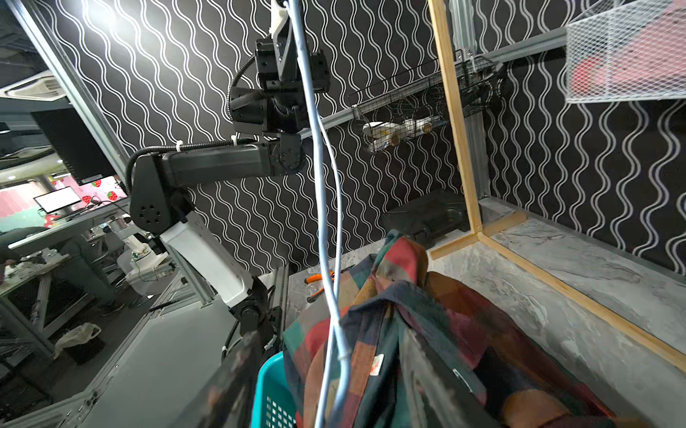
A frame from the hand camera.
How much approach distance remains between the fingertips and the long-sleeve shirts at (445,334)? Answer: It's 91 millimeters.
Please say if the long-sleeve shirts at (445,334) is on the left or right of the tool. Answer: Should be right.
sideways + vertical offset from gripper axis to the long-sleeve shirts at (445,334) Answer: Move 103 millimeters right and 108 millimeters down.
